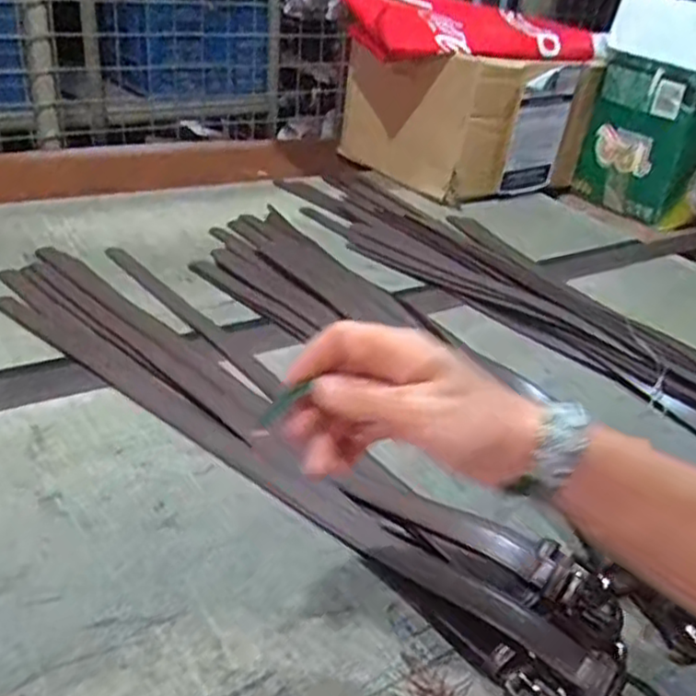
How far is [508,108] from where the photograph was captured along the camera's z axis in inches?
47.05

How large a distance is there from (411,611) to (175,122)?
2105 millimetres

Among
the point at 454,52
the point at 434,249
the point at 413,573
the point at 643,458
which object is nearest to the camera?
the point at 643,458

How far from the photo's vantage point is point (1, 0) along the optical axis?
117.9cm

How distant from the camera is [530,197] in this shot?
1.257 m

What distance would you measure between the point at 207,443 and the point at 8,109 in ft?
3.073

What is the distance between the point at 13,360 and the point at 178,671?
1.325 feet

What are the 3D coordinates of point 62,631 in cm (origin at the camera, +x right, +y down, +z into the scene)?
(-18.0, 17.8, 46.1)

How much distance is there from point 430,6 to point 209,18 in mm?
1174

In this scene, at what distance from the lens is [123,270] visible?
90.9 centimetres

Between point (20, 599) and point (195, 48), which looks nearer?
point (20, 599)

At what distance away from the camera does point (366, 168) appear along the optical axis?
4.430 feet

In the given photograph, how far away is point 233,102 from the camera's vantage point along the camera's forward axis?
226.4 centimetres

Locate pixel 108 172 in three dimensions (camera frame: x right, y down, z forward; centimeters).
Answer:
(-41.3, -30.2, 126.2)

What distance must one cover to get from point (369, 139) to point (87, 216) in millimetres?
572

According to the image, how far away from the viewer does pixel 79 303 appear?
2.673ft

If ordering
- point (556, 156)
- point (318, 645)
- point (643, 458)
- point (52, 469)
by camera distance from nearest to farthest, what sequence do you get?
point (643, 458) → point (318, 645) → point (52, 469) → point (556, 156)

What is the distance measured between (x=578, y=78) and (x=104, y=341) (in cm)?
90.0

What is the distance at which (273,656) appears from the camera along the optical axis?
45.8 centimetres

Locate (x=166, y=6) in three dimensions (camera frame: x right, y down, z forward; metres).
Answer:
(-0.531, -0.996, 2.140)

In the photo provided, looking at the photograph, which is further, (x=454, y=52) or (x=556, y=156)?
(x=556, y=156)

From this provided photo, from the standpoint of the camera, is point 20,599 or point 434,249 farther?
point 434,249

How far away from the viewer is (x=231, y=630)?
0.472m
